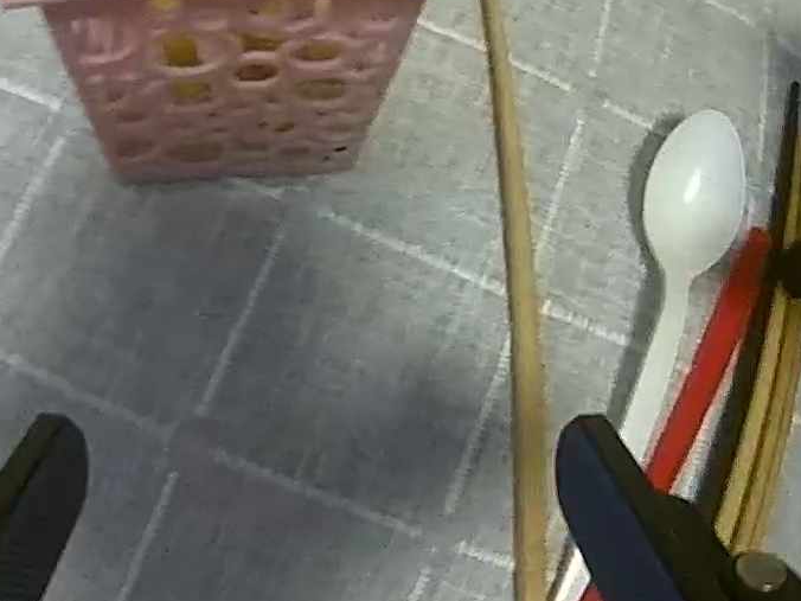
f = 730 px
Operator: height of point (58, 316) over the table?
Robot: 0.0 cm
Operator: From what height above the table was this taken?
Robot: 19.0 cm
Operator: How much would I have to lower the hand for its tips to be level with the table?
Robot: 5.6 cm
